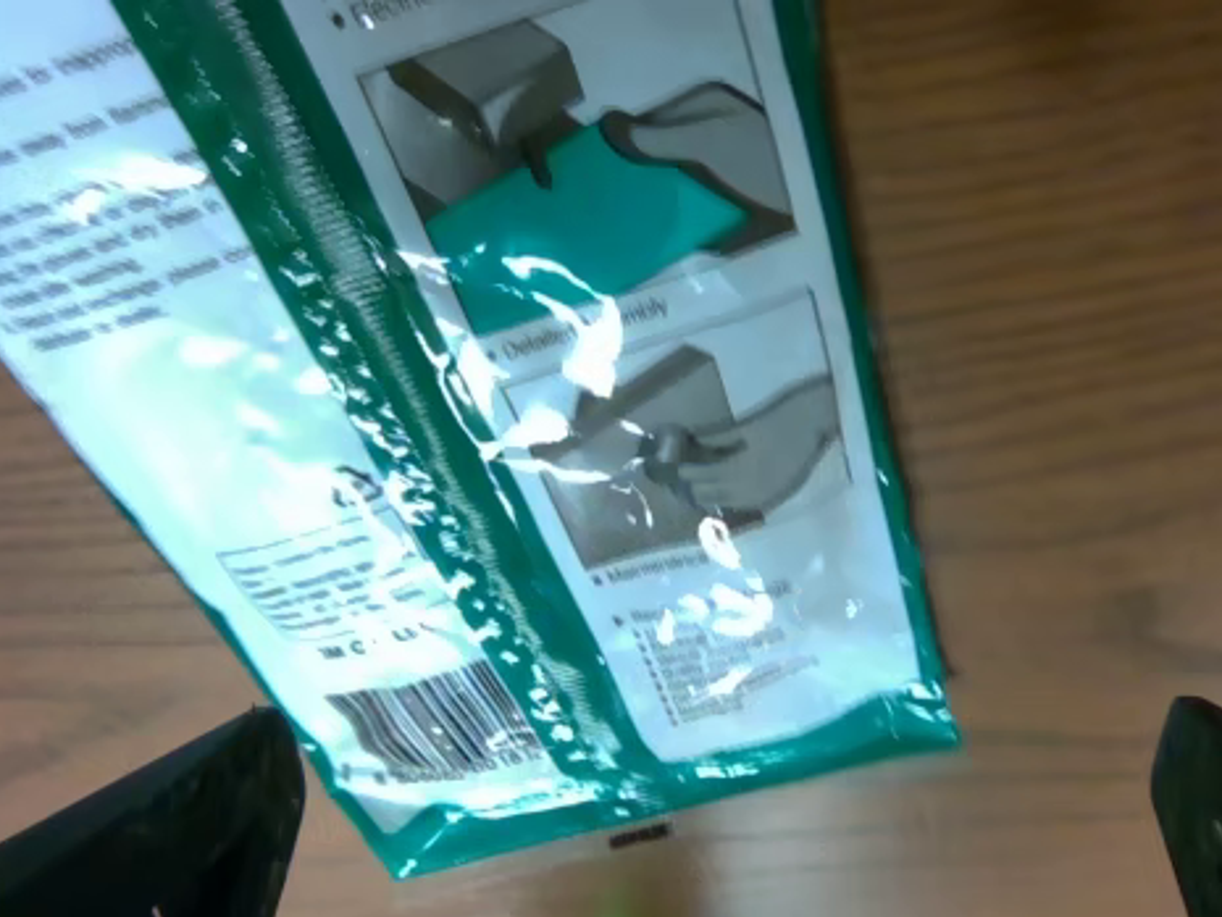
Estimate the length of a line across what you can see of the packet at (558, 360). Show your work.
True size ≈ 13.7 cm
Opposite edges: (83, 456), (858, 301)
Size in pixels = √((858 − 83)² + (456 − 301)²) = 790 px
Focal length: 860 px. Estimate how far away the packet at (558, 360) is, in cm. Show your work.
Distance = focal length × true size / size in pixels = 860 × 13.7 / 790 = 14.9 cm
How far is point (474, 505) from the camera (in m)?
0.15
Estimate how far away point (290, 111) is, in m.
0.12
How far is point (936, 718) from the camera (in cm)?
19.9
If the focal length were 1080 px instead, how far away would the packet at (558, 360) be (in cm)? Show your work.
Distance = focal length × true size / size in pixels = 1080 × 13.7 / 790 = 18.7 cm
